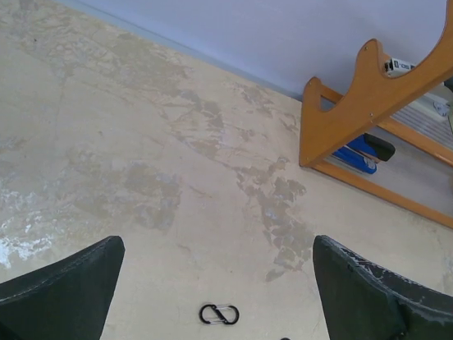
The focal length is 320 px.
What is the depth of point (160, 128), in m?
0.44
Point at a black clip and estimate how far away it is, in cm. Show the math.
Position in the image: (217, 309)
Opposite edges: (198, 313), (239, 315)
Apparent size = sqrt((239 - 198)**2 + (315 - 313)**2) = 41 px
Real size ~ 5.2 cm
Distance from the camera = focal length * real size / apparent size = 320 * 5.2 / 41 = 40.6 cm
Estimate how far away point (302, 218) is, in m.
0.50
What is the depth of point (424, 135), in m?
0.45
